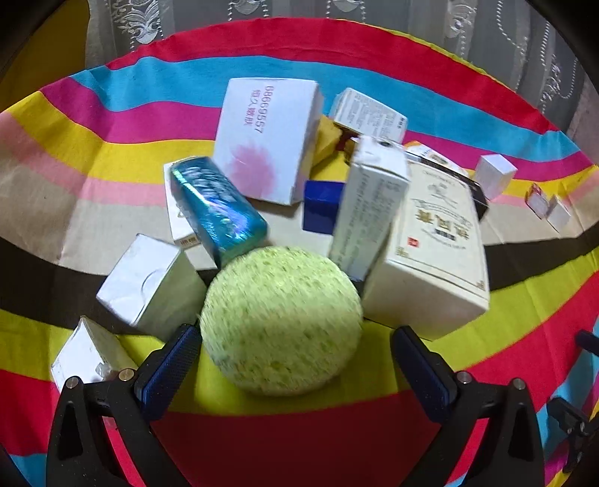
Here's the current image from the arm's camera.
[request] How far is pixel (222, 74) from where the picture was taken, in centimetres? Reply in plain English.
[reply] The distance between the lens and pixel (222, 74) is 18.6 centimetres.
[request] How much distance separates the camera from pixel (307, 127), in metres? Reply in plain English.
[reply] Relative to the camera, pixel (307, 127) sits at a depth of 0.139 metres.
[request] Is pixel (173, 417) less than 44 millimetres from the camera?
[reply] nope
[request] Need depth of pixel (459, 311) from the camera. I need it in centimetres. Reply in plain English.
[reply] From the lens, pixel (459, 311) is about 8.0 centimetres away.
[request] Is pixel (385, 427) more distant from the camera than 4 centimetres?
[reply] yep
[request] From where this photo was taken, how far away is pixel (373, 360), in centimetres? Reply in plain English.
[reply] The distance from the camera to pixel (373, 360) is 10.4 centimetres.
